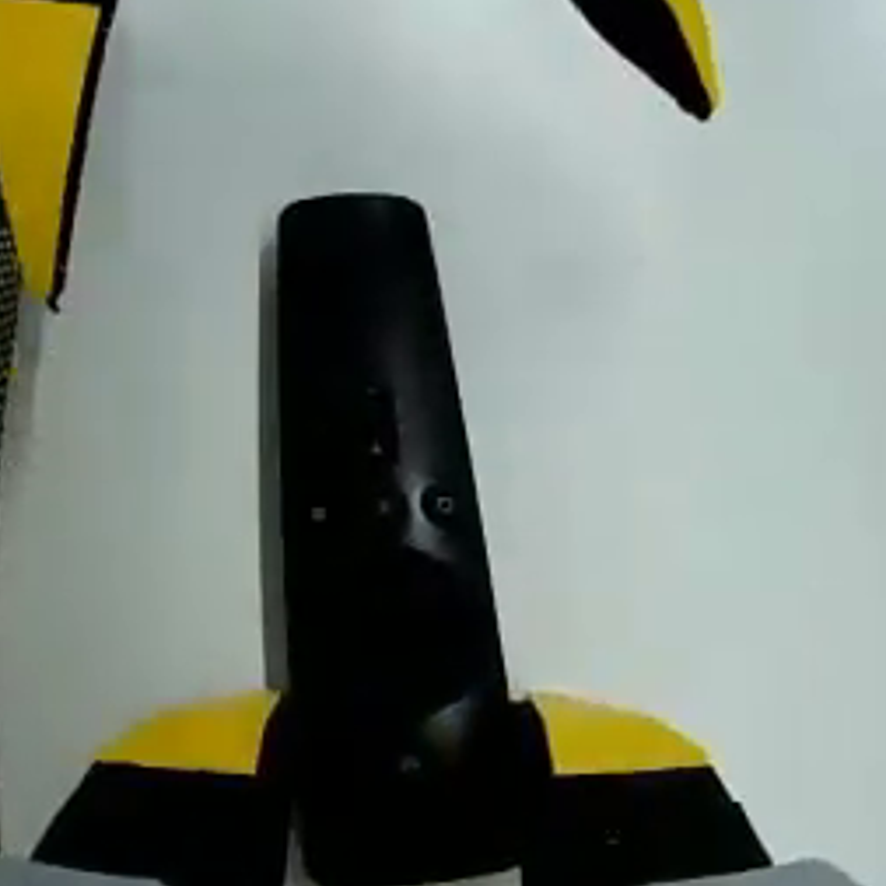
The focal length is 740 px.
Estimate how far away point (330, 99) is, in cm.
23.0
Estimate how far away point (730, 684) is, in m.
0.13
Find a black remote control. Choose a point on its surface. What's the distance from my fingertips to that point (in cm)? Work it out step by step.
Where the fingertips would meet: at (466, 672), depth ≈ 12.8 cm
Black remote control: at (404, 733), depth ≈ 10.8 cm
Forward = object depth − fingertip depth = 10.8 − 12.8 = -2.0 cm
Right of the fingertips ≈ -1.1 cm
Down from the fingertips ≈ 0.3 cm
Straight-line distance = √(forward² + right² + down²) = √((-2.0)² + (-1.1)² + 0.3²) = 2.3 cm
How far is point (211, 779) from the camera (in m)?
0.08
